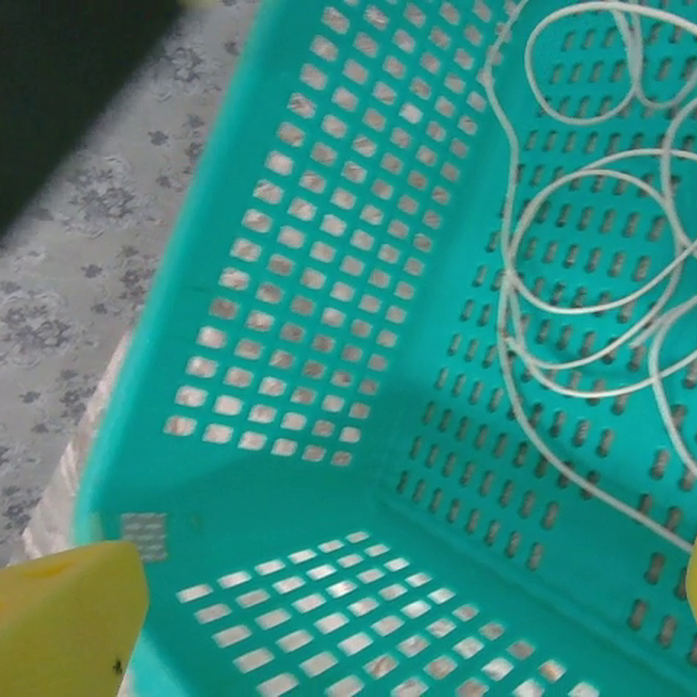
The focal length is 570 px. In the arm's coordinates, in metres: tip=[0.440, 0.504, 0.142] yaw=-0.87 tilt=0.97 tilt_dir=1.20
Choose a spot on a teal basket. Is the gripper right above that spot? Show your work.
Teal basket: at (344, 516)
Spot straight below the gripper: (619, 561)
Offset right in the image ~ -0.099 m
Offset up in the image ~ 0.018 m
Image right, in the arm's axes = (cos(yaw), sin(yaw)) = (cos(-0.87), sin(-0.87)) = (0.645, -0.764)
Image up, in the arm's axes = (-sin(yaw), cos(yaw)) = (0.764, 0.645)
Move = offset right * image right + offset up * image up = -0.099 * (0.645, -0.764) + 0.018 * (0.764, 0.645) = (-0.050, 0.087) m
Target = tip + move = (0.440, 0.504) + (-0.050, 0.087) = (0.390, 0.591) m
Length of the move = sqrt((-0.050)**2 + 0.087**2) = 0.100 m
Lined up (within 0.02 m)? 0.100 >= 0.02, so no
